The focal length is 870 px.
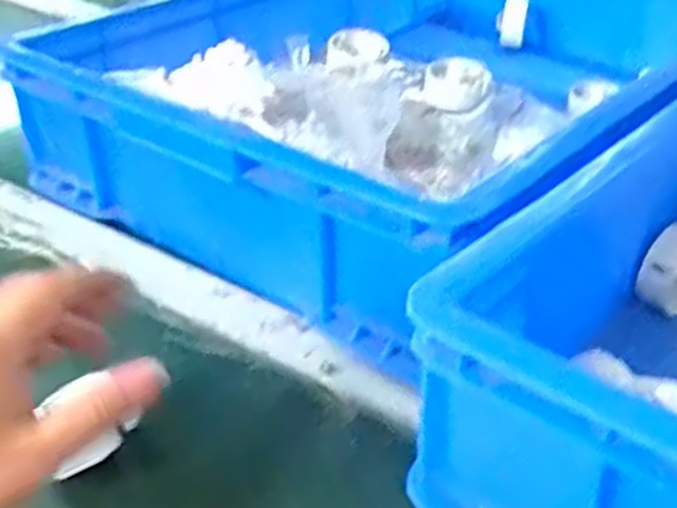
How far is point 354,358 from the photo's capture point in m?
0.526

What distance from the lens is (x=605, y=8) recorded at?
2.970 feet

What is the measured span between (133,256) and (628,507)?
0.413 meters

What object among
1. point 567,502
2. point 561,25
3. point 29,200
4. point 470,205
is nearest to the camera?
point 567,502

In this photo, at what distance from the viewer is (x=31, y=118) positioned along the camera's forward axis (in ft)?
2.176

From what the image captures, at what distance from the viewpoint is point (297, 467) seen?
46.0 cm

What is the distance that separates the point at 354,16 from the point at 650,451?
2.315 feet

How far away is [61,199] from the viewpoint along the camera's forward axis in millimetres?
708

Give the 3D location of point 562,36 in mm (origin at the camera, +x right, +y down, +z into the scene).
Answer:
(246, -239, 934)

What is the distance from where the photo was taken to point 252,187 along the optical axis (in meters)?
0.534

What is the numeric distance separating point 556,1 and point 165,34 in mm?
422

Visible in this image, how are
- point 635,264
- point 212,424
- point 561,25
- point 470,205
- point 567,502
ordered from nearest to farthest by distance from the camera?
point 567,502 → point 470,205 → point 212,424 → point 635,264 → point 561,25

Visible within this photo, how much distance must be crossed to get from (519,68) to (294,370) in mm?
564

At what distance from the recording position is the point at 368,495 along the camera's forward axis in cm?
44.9

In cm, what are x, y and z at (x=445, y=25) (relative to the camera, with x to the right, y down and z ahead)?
(12.2, -26.1, 98.0)

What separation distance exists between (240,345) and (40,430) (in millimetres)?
221

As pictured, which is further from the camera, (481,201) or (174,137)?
(174,137)

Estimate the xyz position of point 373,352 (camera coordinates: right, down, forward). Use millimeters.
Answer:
(21, 59, 521)

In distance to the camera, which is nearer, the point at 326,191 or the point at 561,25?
the point at 326,191

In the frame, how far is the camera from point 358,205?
47.0cm

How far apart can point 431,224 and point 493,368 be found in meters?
0.116

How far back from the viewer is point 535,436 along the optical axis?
36.3 centimetres

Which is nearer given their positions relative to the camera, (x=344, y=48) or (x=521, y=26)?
(x=344, y=48)
